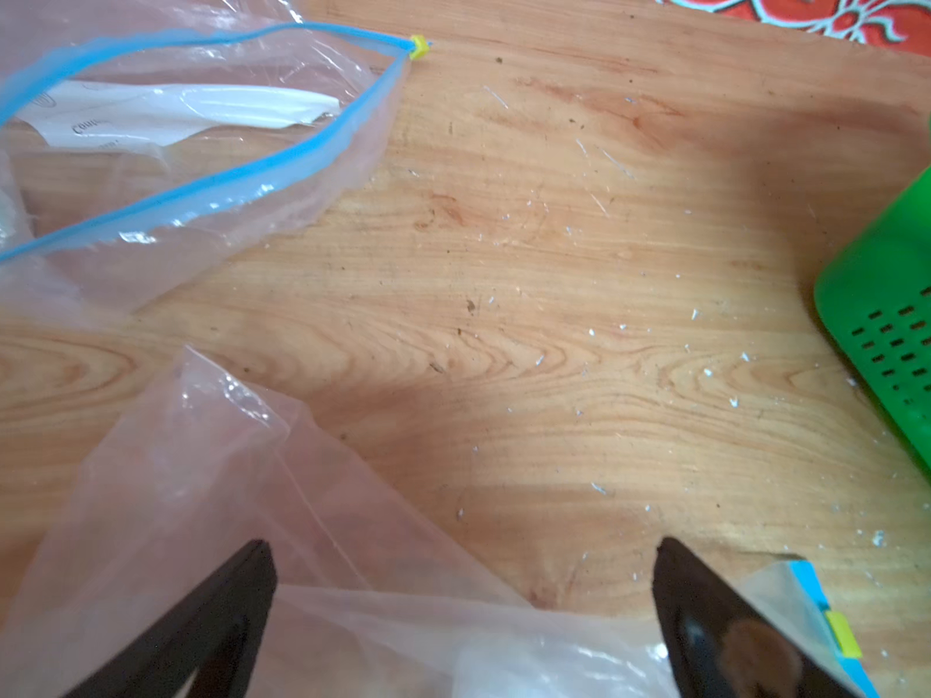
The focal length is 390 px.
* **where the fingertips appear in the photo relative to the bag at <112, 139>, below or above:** Below.
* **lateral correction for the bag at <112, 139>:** Left.
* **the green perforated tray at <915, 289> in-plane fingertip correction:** 20.8cm to the right / 2.6cm up.
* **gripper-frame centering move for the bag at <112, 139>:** 17.3cm to the left / 8.3cm up.
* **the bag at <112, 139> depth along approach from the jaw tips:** 15.3cm.
